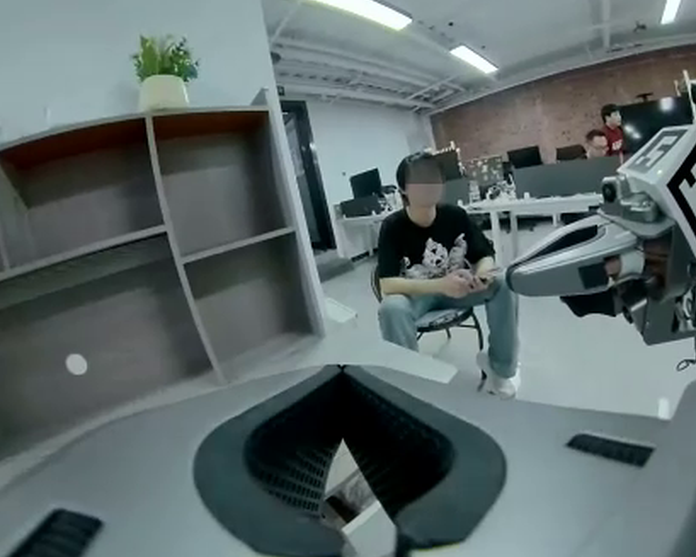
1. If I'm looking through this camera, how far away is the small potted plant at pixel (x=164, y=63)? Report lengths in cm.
32.4 centimeters
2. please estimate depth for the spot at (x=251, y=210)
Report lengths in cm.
60.7 centimeters
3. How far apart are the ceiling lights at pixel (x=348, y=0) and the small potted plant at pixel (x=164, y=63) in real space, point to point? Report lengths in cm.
182.1 centimeters
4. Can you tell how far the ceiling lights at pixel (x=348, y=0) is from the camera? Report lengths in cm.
119.0 centimeters
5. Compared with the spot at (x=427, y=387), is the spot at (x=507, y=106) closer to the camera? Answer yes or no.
no
